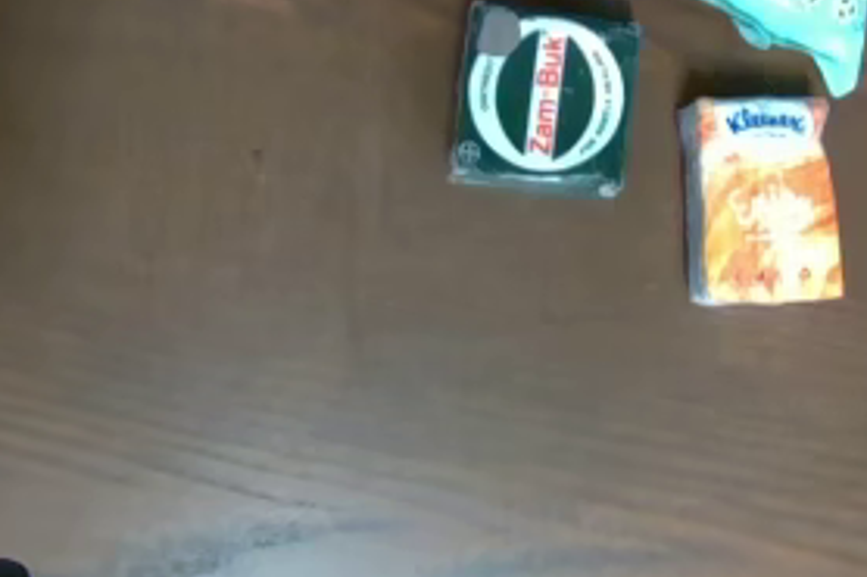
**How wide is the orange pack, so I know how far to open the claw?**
roughly 0.051 meters

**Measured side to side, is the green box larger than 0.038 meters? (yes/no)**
yes

